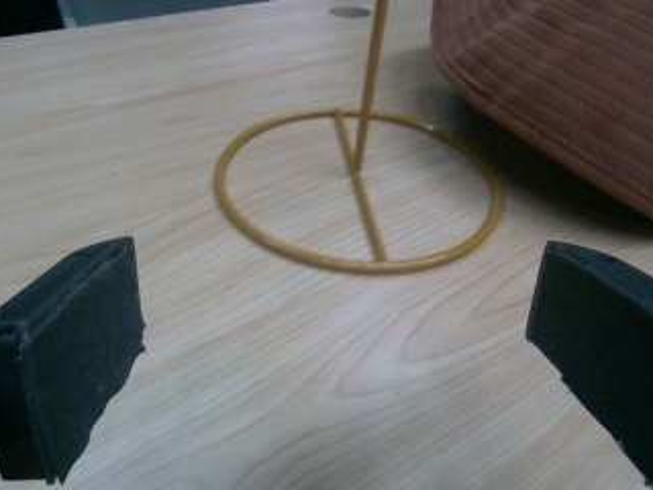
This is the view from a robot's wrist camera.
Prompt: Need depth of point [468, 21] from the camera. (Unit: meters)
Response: About 0.265 meters.

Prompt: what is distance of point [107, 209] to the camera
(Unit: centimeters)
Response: It's 22.4 centimeters away.

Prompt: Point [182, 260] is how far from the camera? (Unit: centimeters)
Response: Looks like 20.0 centimeters.

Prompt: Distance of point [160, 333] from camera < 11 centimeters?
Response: no

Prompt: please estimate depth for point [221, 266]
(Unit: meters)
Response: It's 0.199 meters away.

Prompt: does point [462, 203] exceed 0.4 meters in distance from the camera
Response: no

